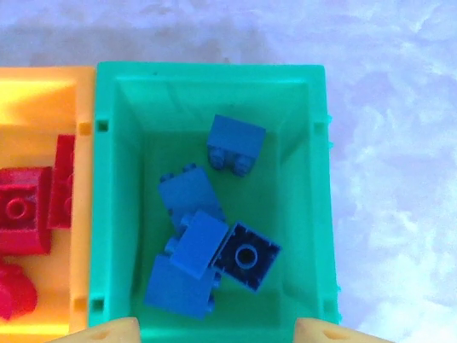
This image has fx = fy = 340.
> After releasing the larger blue lego at x=193, y=251, which way in the camera image should the wrist move to get to the red lego at x=20, y=232, right or left?
left
> Rotate this picture by 180°. Which side is the larger blue lego at x=193, y=251 on relative to the red lego at x=20, y=232, right or left?
left
> With scissors working down from the picture's top, which of the small blue lego at x=234, y=141 or the red lego at x=20, y=232 do they reach first?
the small blue lego
